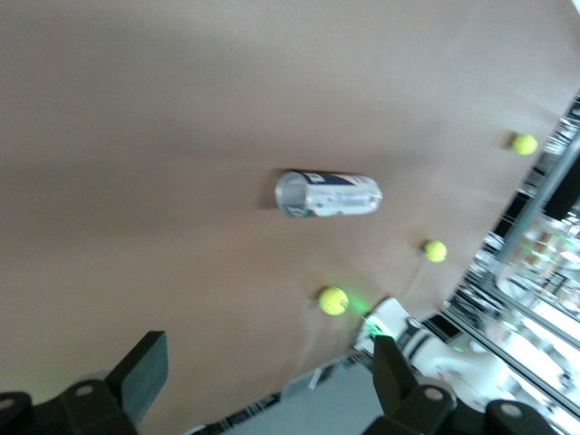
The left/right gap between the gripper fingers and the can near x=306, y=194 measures 0.03m to the right.
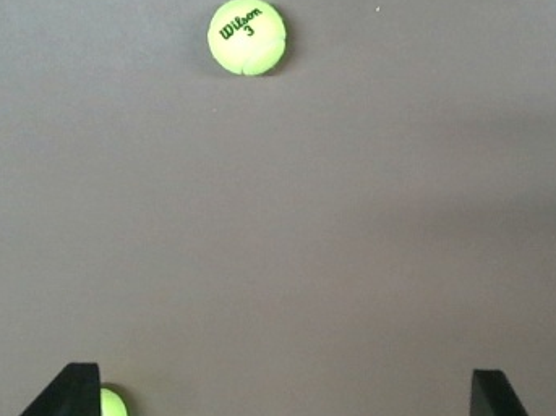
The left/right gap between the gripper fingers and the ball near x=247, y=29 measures 0.06m to the left.
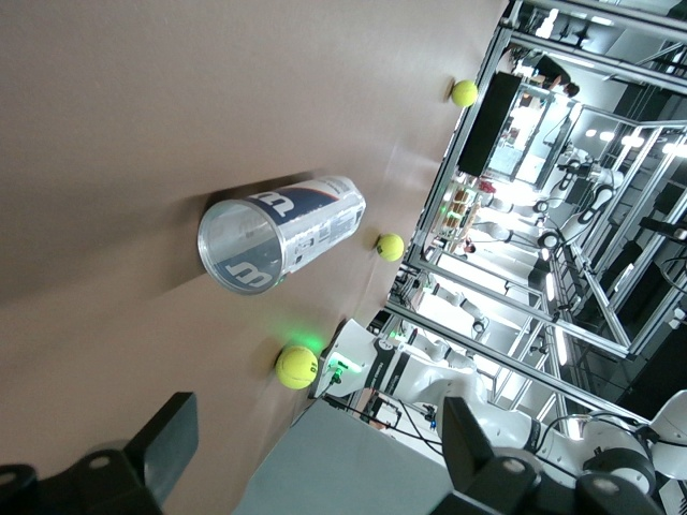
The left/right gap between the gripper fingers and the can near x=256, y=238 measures 0.06m to the left.
